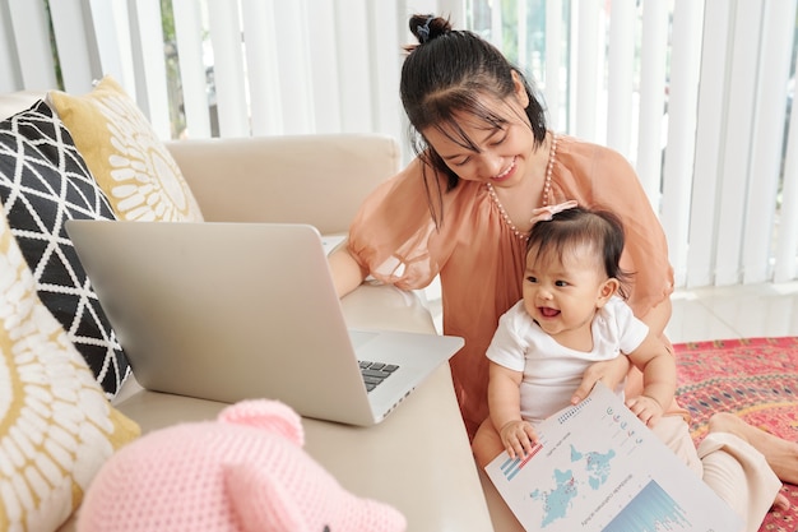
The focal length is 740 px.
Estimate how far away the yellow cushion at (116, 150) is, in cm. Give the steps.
Edges: (103, 78), (189, 221)
Actual span ≈ 26.6 cm
Apparent span = √((189 − 103)² + (221 − 78)²) = 167 px
Distance from the camera = focal length × actual span / apparent span = 740 × 26.6 / 167 = 117.9 cm
